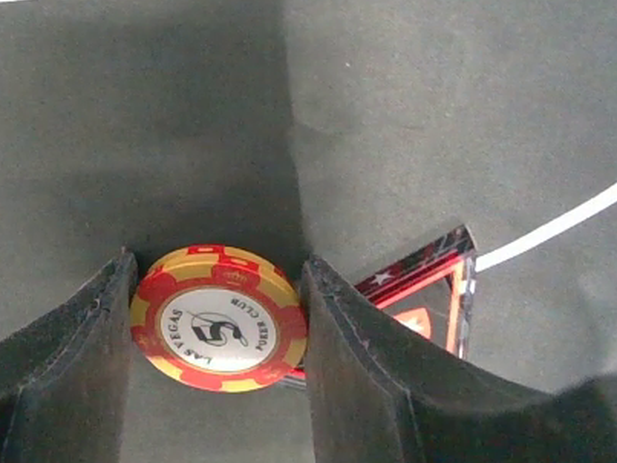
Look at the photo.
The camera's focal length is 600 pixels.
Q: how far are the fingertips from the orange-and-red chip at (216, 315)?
1.4 cm
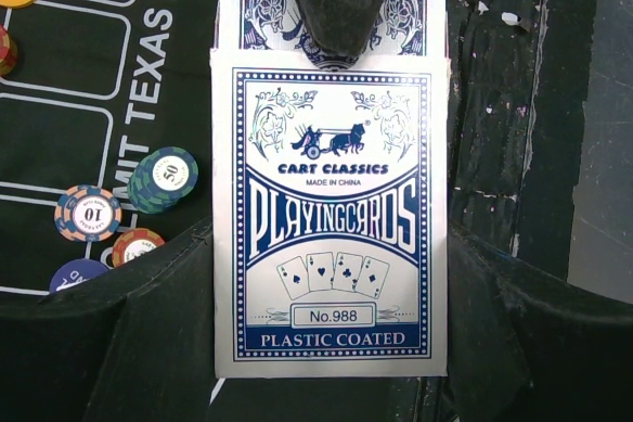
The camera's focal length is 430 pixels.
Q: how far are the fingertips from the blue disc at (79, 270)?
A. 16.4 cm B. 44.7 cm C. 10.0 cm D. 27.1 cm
D. 27.1 cm
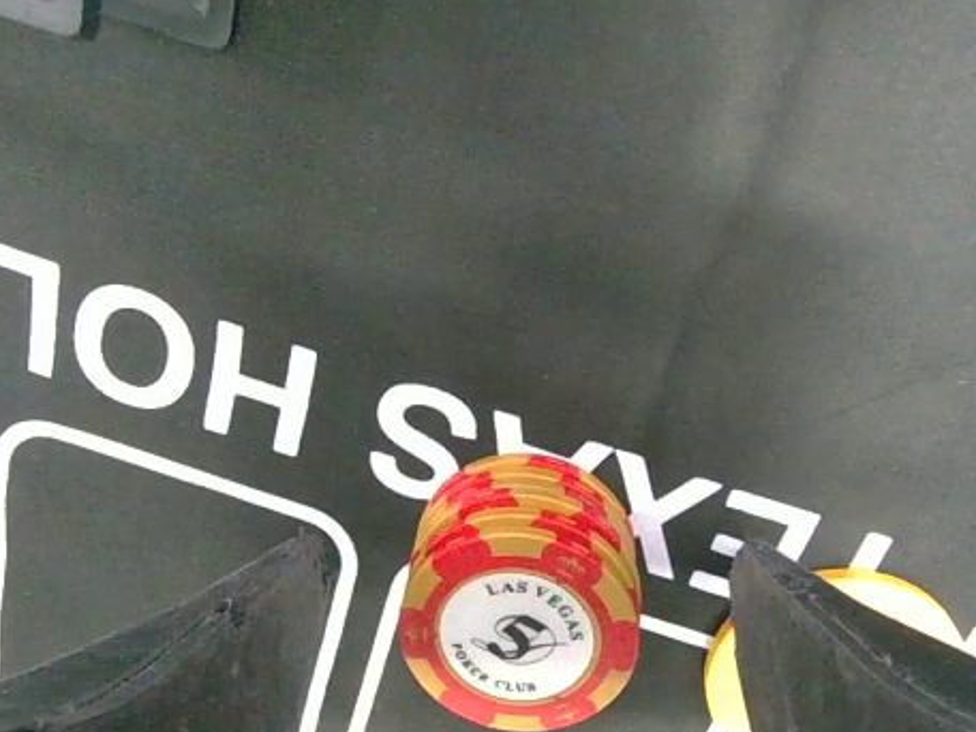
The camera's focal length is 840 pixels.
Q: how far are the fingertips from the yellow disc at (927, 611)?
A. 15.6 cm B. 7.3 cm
B. 7.3 cm
